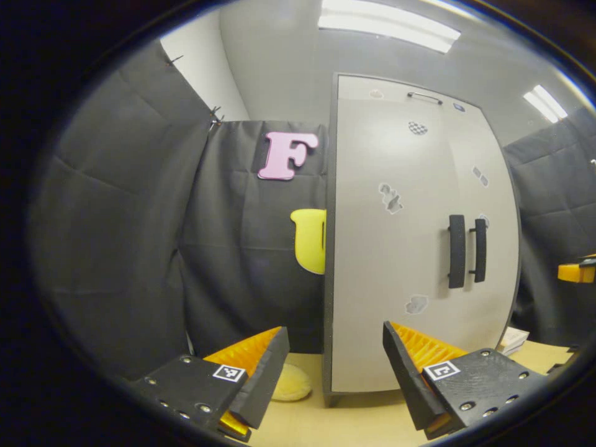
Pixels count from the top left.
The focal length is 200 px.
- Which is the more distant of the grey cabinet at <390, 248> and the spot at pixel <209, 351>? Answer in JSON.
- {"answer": "spot at pixel <209, 351>"}
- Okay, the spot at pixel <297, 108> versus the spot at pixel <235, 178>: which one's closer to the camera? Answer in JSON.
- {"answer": "spot at pixel <235, 178>"}
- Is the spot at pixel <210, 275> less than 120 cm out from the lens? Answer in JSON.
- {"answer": true}
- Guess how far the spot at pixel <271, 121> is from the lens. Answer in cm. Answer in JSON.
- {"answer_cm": 108.4}
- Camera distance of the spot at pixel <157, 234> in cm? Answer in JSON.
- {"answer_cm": 69.5}
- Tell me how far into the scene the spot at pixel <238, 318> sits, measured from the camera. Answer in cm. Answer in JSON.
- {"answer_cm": 79.6}
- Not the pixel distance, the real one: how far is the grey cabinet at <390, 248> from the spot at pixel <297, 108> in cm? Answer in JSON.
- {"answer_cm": 262.1}
